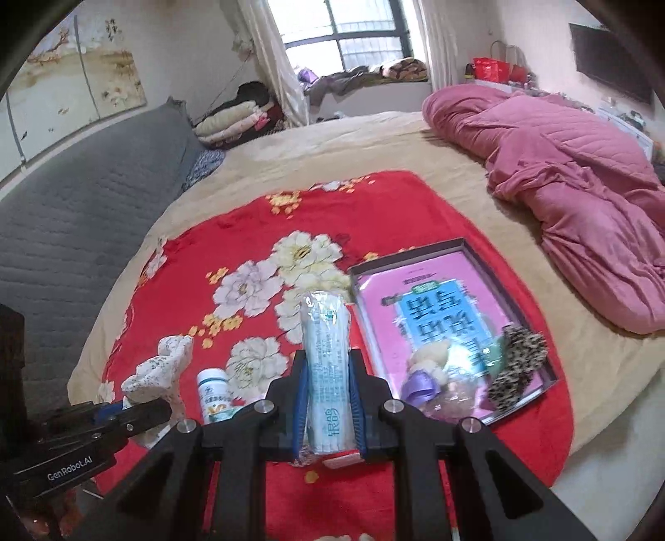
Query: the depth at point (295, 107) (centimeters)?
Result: about 191.8 centimeters
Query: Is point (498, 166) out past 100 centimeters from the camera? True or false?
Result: false
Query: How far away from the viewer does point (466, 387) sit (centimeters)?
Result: about 24.7 centimeters
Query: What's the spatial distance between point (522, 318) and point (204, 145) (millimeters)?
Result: about 2086 millimeters
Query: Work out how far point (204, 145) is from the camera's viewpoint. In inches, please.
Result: about 60.4 inches
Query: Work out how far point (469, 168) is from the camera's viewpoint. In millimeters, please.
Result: about 681 millimeters
